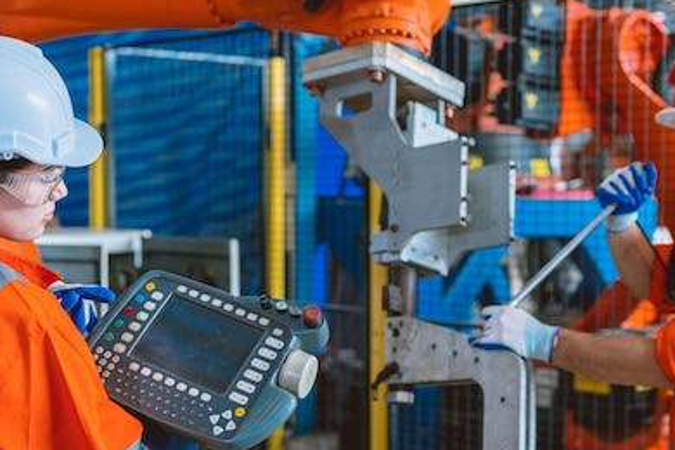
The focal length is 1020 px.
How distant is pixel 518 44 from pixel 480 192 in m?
1.73

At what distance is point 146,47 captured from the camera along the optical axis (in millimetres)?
6276

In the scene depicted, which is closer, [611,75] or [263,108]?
[611,75]

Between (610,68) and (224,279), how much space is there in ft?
6.86

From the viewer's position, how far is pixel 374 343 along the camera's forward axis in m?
4.10

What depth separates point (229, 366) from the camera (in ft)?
6.54

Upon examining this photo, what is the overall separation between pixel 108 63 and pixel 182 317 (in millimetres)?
3976

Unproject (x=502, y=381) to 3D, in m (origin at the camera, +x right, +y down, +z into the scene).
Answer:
(0.46, 0.43, 2.82)

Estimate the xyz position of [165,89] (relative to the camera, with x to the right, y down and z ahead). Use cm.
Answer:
(-116, -91, 692)

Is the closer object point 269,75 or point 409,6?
point 409,6

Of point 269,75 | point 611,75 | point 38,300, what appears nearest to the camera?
point 38,300

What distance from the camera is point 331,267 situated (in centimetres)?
701

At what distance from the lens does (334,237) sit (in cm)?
678

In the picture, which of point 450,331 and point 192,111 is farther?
point 192,111

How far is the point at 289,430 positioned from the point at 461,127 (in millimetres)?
2189

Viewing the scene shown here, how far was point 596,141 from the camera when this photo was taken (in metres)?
5.00

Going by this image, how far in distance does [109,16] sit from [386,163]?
1019 millimetres

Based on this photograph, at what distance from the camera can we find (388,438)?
4.00 m

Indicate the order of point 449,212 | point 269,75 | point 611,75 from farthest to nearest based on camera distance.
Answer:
point 269,75 → point 611,75 → point 449,212

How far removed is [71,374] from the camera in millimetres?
1730

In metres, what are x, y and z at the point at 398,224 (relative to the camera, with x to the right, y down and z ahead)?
(0.18, 0.00, 3.00)

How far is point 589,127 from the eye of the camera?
476cm

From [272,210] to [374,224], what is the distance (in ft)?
6.99
